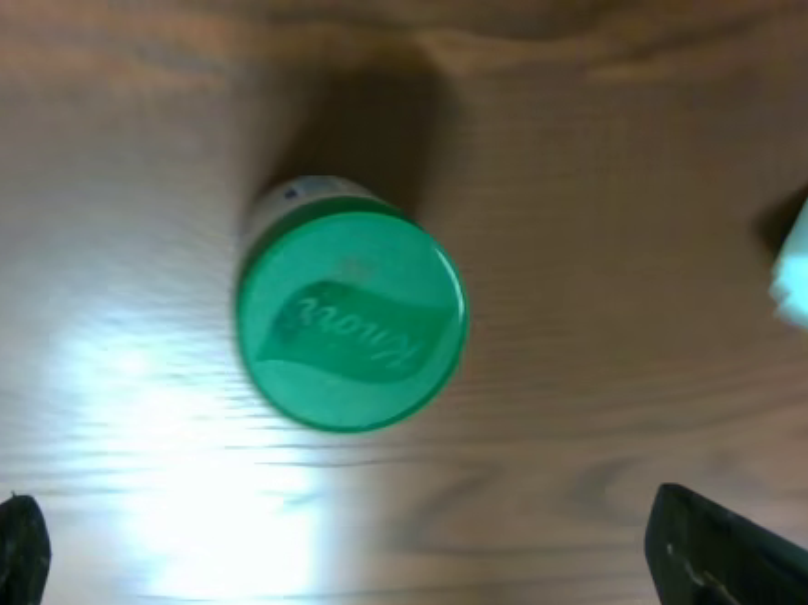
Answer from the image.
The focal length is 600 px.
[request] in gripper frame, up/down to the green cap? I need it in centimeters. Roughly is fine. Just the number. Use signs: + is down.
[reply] -1
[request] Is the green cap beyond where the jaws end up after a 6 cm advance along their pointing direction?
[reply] Yes.
